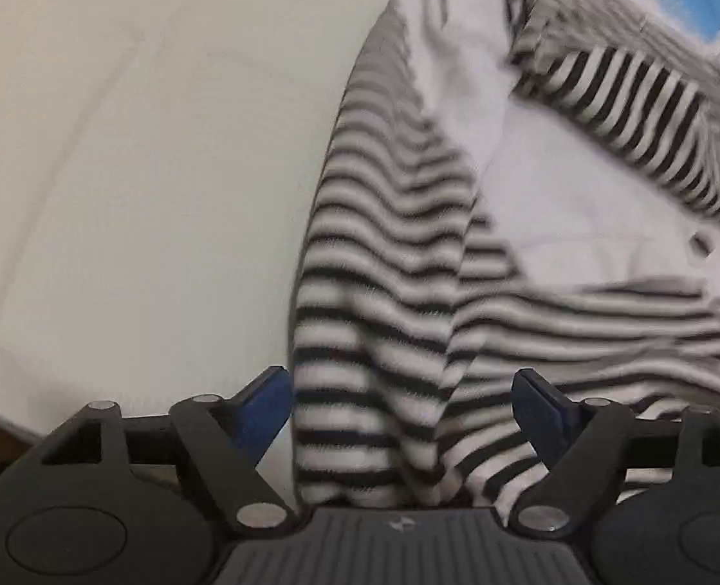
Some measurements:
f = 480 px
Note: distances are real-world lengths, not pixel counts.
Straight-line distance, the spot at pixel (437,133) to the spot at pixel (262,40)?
~11.1 cm
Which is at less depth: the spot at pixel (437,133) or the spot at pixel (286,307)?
The spot at pixel (286,307)
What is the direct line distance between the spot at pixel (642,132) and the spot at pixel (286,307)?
~25.0 cm
